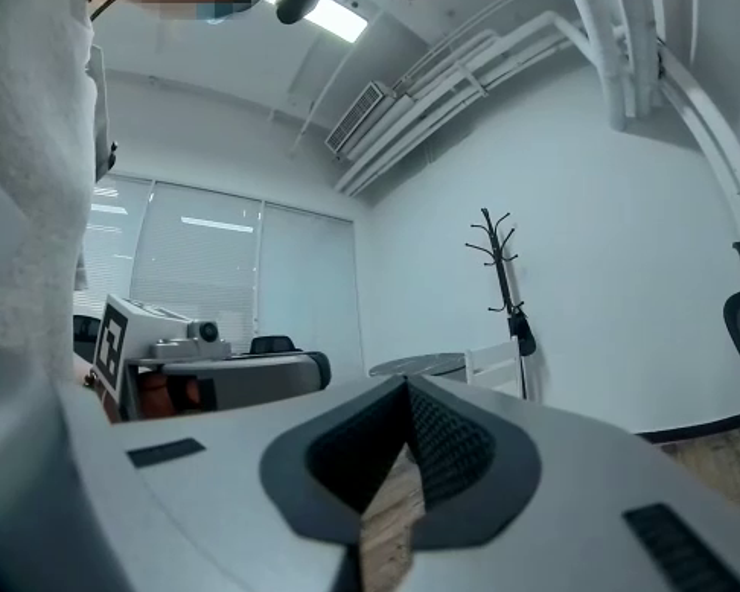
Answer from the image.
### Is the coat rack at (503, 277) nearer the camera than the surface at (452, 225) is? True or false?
true

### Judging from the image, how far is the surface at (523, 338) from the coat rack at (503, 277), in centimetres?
41.3

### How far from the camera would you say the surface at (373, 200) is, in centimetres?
289.0

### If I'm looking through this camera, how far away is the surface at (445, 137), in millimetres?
1912

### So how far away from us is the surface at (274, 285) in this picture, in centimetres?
217.4

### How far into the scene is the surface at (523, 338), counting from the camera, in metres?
1.233

